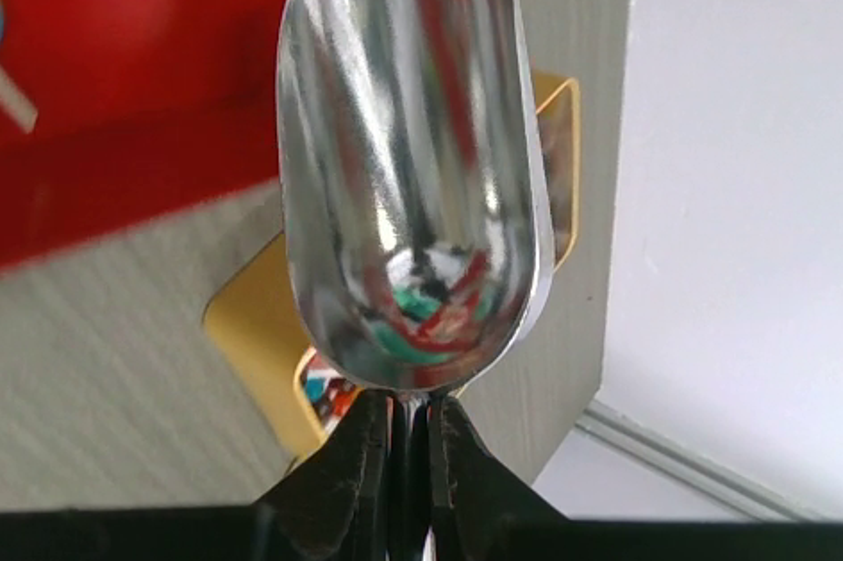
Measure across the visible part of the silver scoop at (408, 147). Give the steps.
True span ≈ 4.8 cm
Edge pixels: (280, 165), (537, 129)
Apparent span = sqrt((537 - 280)^2 + (165 - 129)^2) = 260 px
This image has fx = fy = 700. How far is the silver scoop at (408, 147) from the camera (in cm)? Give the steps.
Depth = focal length * true span / apparent span = 700 * 4.8 / 260 = 12.9 cm
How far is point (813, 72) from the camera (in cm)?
40.7
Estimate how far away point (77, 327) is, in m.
0.22
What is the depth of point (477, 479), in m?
0.09
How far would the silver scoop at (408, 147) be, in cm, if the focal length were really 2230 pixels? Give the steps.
Depth = focal length * true span / apparent span = 2230 * 4.8 / 260 = 41.2 cm
